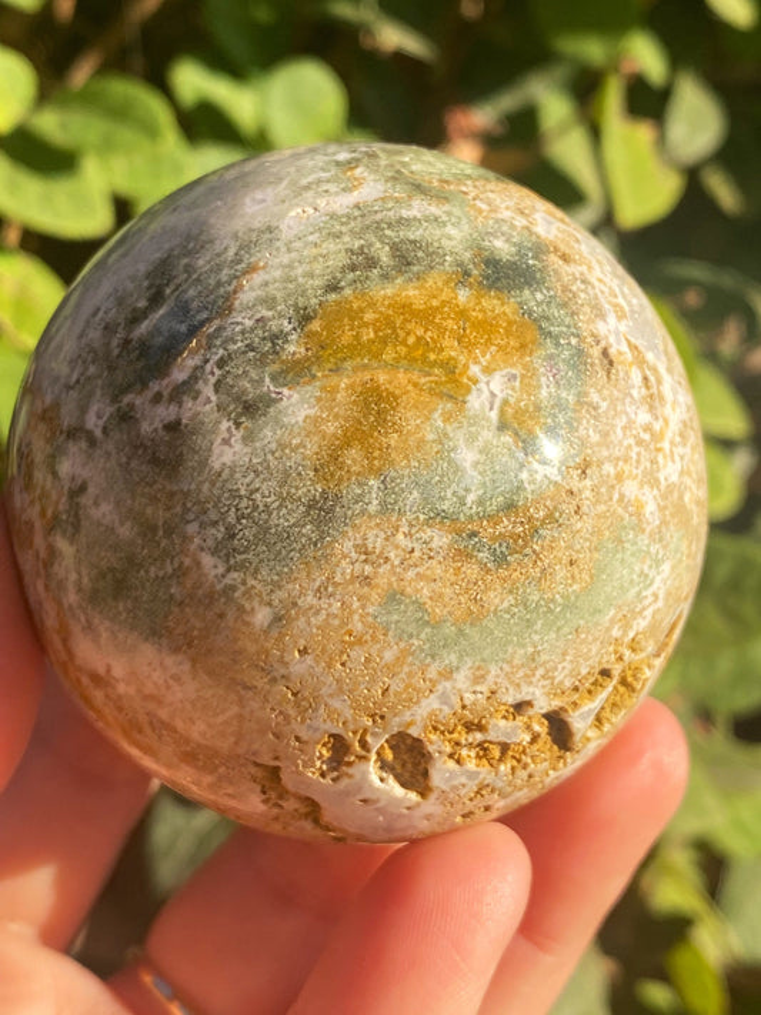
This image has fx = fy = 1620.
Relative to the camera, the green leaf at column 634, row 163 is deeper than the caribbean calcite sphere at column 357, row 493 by 91 mm.
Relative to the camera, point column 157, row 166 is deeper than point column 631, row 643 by 54 mm.
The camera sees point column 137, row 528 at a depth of 164 mm.
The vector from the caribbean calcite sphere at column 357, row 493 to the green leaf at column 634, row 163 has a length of 113 mm.
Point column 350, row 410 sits 162 mm from the camera.
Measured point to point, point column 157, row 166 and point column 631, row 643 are 101 mm apart.
